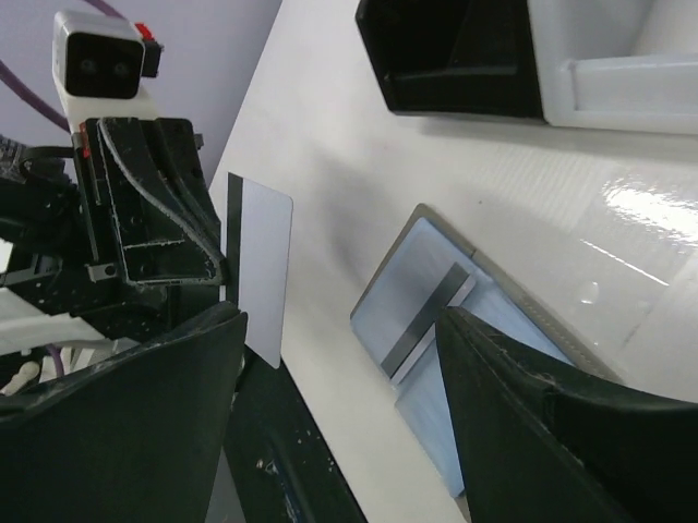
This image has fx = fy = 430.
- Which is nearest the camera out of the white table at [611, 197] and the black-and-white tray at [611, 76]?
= black-and-white tray
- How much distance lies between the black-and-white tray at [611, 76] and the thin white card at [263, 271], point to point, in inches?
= 6.5
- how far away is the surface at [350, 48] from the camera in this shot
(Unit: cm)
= 41.4
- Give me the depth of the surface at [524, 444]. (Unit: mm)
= 75
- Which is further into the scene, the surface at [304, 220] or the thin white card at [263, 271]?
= surface at [304, 220]
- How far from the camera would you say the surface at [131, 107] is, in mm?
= 272
